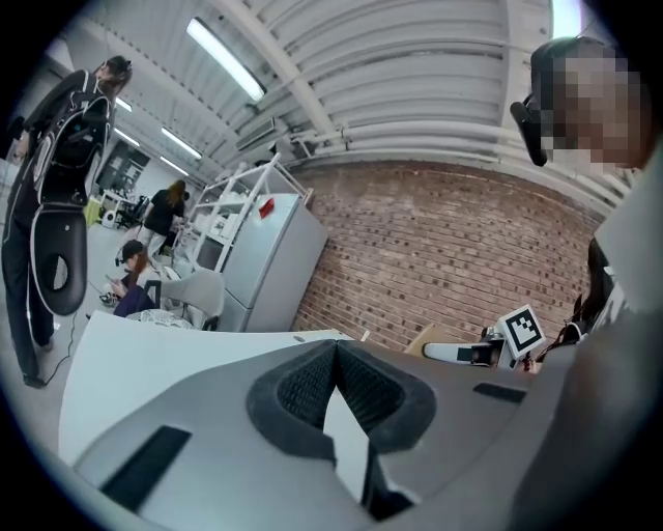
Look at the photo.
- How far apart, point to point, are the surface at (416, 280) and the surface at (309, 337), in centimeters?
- The distance is about 85.5 cm.
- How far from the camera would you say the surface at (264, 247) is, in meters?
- Approximately 1.002 m.
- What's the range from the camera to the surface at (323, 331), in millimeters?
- The camera is 969 mm from the surface at (323, 331).
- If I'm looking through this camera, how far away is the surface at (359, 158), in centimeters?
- It's about 169.6 cm away.
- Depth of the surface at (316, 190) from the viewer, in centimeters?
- Roughly 186.8 cm.
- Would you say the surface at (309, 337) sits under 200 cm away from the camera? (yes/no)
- Yes
